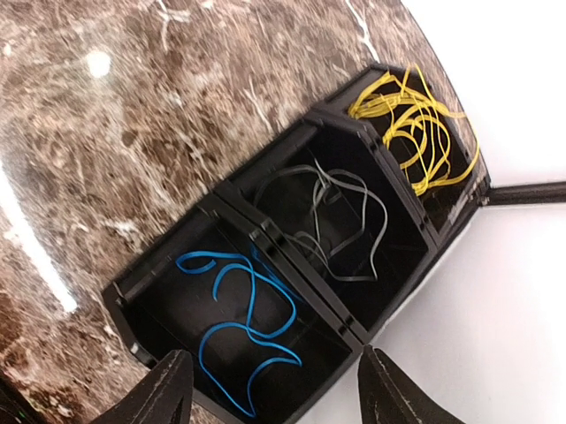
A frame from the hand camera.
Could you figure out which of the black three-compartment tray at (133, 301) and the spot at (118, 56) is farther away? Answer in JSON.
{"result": "spot at (118, 56)"}
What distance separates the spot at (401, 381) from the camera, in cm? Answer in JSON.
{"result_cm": 7}
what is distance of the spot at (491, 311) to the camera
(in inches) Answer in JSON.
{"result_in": 12}
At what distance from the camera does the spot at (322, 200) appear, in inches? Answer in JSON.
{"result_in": 12}
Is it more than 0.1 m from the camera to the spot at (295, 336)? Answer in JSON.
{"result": true}
